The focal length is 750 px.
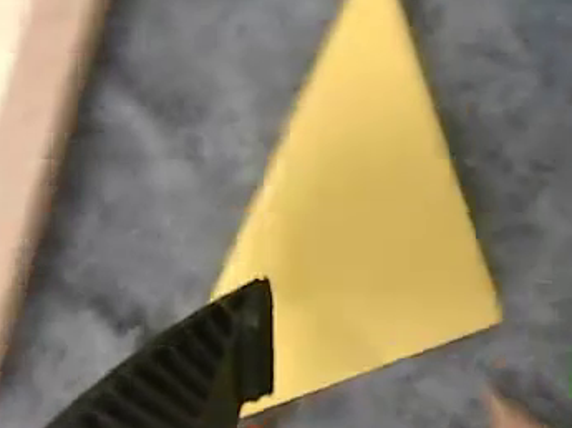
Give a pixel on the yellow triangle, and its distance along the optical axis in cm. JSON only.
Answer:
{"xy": [360, 221], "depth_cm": 26.6}

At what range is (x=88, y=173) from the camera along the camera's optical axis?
277 millimetres

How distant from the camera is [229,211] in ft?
0.91

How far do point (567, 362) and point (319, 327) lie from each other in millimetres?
95

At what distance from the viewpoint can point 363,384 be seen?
293 mm

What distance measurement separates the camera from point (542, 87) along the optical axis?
0.25m

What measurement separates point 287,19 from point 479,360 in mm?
146

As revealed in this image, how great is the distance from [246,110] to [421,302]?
9.4cm

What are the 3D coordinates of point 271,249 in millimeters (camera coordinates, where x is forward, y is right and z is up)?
(273, -5, -13)

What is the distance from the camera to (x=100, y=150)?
0.898ft

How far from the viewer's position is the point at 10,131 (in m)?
0.25

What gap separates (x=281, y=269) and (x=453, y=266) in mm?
62

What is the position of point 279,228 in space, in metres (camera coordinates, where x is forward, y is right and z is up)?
(0.270, -0.002, -0.005)

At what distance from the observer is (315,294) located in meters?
0.28

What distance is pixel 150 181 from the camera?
10.86 inches
